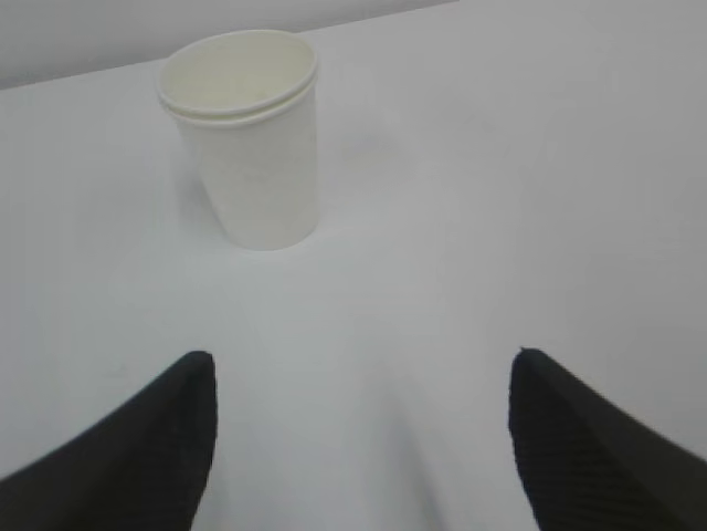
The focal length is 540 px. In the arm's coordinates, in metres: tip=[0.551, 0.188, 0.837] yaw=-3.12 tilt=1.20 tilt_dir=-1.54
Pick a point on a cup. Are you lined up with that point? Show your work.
Cup: pixel (249, 138)
Where the gripper would land if lowered vertically: below the picture
Error right in the picture ≈ -0.047 m
Error up in the picture ≈ 0.132 m
Picture right, in the arm's axes = (cos(yaw), sin(yaw)) = (cos(-3.12), sin(-3.12)) = (-1.000, -0.022)
Picture up, in the arm's axes = (-sin(yaw), cos(yaw)) = (0.022, -1.000)
Move = error right × picture right + error up × picture up = -0.047 × (-1.000, -0.022) + 0.132 × (0.022, -1.000) = (0.050, -0.131) m
New position = tip + move = (0.551, 0.188) + (0.050, -0.131) = (0.601, 0.057) m
Length of the move = √(0.050² + (-0.131)²) = 0.140 m
Lined up (within 0.02 m)? 0.140 ≥ 0.02, so no
